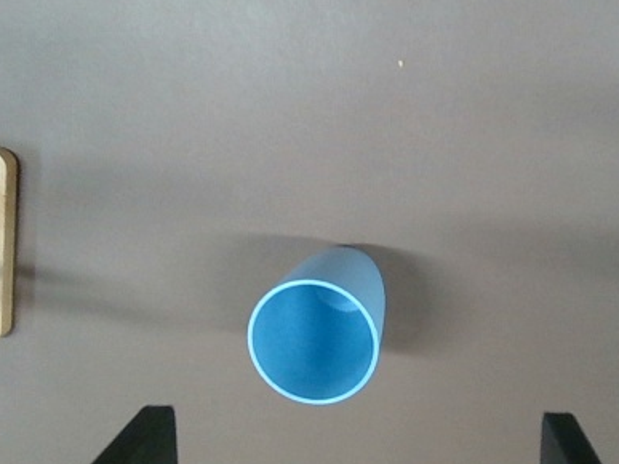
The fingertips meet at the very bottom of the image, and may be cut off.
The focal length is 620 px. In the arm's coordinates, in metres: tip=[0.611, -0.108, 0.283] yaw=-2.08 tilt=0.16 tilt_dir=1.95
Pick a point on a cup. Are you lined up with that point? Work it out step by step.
Cup: at (317, 325)
Where the gripper would land: (424, 213)
Error right in the image ≈ -0.074 m
Error up in the image ≈ -0.076 m
Image right, in the arm's axes = (cos(yaw), sin(yaw)) = (cos(-2.08), sin(-2.08)) = (-0.487, -0.873)
Image up, in the arm's axes = (-sin(yaw), cos(yaw)) = (0.873, -0.487)
Move = error right × image right + error up × image up = -0.074 × (-0.487, -0.873) + (-0.076) × (0.873, -0.487) = (-0.030, 0.102) m
New position = tip + move = (0.611, -0.108) + (-0.030, 0.102) = (0.581, -0.006) m
Length of the move = √((-0.030)² + 0.102²) = 0.106 m
Lined up (within 0.02 m)? 0.106 ≥ 0.02, so no
